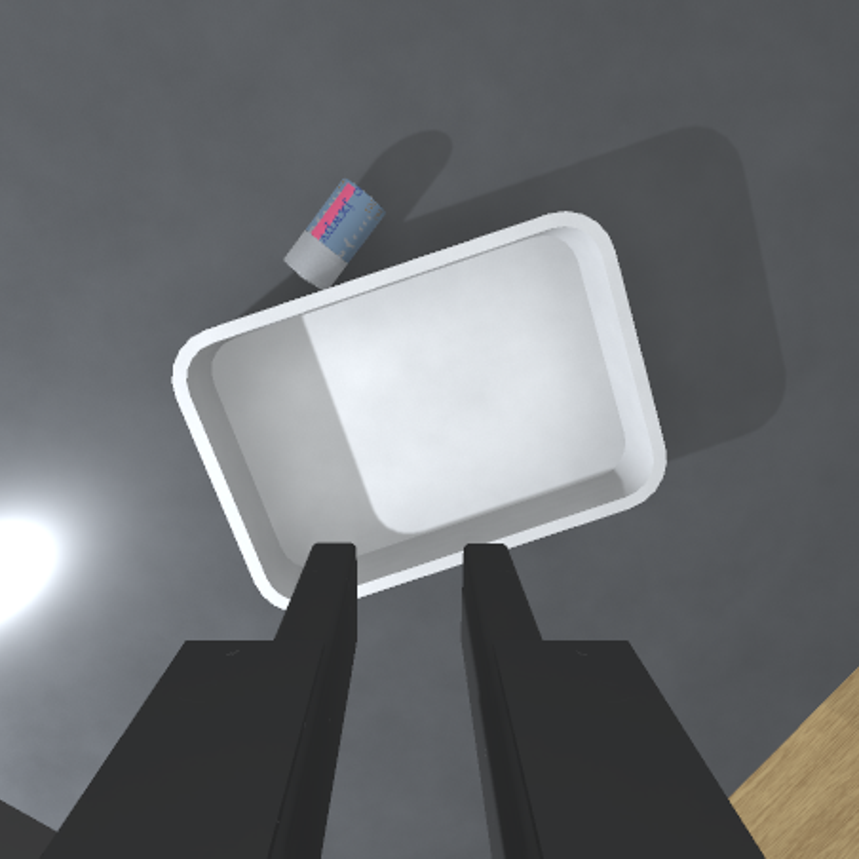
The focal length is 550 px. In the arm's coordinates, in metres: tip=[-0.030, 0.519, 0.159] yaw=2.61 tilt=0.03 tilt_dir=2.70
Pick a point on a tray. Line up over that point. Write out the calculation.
Tray: pixel (428, 407)
Spot straight below the gripper: (402, 410)
Offset right in the image ≈ 0.014 m
Offset up in the image ≈ 0.001 m
Image right, in the arm's axes = (cos(yaw), sin(yaw)) = (cos(2.61), sin(2.61)) = (-0.862, 0.507)
Image up, in the arm's axes = (-sin(yaw), cos(yaw)) = (-0.507, -0.862)
Move = offset right · image right + offset up · image up = 0.014 · (-0.862, 0.507) + 0.001 · (-0.507, -0.862) = (-0.013, 0.006) m
Goal = tip + move = (-0.030, 0.519) + (-0.013, 0.006) = (-0.043, 0.525) m
Length of the move = √((-0.013)² + 0.006²) = 0.014 m
Lined up to begin with (within 0.02 m)? 0.014 < 0.02, so yes
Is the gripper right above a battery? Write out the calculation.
Battery: pixel (335, 234)
Spot straight below the gripper: (402, 410)
Offset right in the image ≈ -0.033 m
Offset up in the image ≈ 0.090 m
Image right, in the arm's axes = (cos(yaw), sin(yaw)) = (cos(2.61), sin(2.61)) = (-0.862, 0.507)
Image up, in the arm's axes = (-sin(yaw), cos(yaw)) = (-0.507, -0.862)
Move = offset right · image right + offset up · image up = -0.033 · (-0.862, 0.507) + 0.090 · (-0.507, -0.862) = (-0.017, -0.094) m
Goal = tip + move = (-0.030, 0.519) + (-0.017, -0.094) = (-0.047, 0.425) m
Length of the move = √((-0.017)² + (-0.094)²) = 0.096 m
Lined up (within 0.02 m)? 0.096 ≥ 0.02, so no
